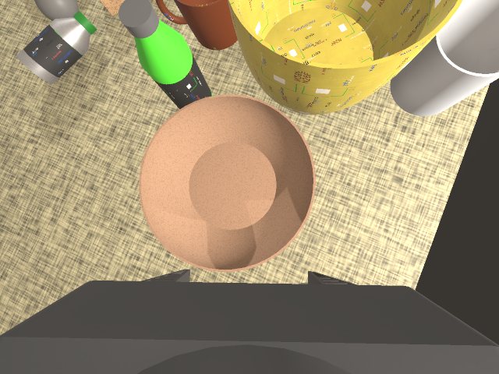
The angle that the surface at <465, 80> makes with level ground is 90°.
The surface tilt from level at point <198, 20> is 85°.
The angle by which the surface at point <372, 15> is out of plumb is 19°.
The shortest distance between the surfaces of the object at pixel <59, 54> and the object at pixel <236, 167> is 21.7 cm.
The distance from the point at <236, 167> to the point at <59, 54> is 32.2 cm.
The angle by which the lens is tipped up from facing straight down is 9°.
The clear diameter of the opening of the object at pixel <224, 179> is 21.4 cm.
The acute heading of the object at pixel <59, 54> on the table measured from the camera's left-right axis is 44°.
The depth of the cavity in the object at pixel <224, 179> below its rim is 5.5 cm.
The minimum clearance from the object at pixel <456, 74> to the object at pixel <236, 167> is 15.3 cm.
